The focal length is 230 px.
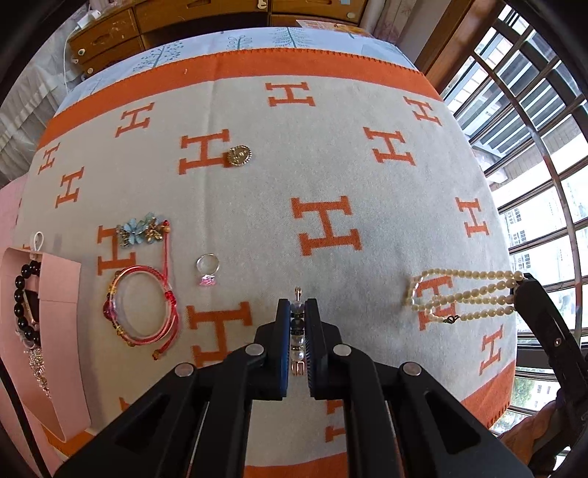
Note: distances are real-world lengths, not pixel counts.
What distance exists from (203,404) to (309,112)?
0.235 metres

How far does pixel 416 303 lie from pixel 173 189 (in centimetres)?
21.9

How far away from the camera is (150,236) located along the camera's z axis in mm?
150

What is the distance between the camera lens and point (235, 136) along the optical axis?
0.581 feet

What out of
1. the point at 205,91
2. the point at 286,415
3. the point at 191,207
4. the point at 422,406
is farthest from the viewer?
the point at 205,91

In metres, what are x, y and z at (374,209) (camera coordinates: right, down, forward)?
(0.067, -0.033, 0.175)

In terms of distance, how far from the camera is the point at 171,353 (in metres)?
0.135

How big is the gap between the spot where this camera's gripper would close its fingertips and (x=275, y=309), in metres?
0.024

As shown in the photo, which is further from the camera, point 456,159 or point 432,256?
point 456,159

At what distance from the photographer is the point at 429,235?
0.176 metres

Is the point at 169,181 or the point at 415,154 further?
the point at 415,154

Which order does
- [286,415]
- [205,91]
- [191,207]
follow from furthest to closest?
[205,91] → [191,207] → [286,415]

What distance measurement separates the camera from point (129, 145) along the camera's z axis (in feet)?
0.547

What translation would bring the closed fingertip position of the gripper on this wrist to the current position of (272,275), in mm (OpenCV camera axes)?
(-14, -17, 25)

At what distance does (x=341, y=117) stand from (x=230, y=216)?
0.146m

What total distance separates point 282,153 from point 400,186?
4.31 inches

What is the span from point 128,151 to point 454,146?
374mm

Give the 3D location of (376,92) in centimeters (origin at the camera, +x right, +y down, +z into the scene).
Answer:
(10.2, -19.1, 21.3)

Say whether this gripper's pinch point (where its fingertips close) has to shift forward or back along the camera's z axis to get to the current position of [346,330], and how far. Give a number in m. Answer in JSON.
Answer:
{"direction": "forward", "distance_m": 0.021}

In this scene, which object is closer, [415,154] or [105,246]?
[105,246]

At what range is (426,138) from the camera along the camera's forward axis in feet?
0.674

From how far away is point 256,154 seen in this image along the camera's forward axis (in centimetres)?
17.5

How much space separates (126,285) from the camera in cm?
14.1

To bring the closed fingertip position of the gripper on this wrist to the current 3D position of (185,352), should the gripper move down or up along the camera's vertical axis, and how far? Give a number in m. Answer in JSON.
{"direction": "down", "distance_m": 0.039}

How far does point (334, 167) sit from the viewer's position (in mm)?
180

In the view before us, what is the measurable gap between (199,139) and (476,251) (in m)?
0.296

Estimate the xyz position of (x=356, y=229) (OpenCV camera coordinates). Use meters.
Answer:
(0.049, -0.016, 0.169)
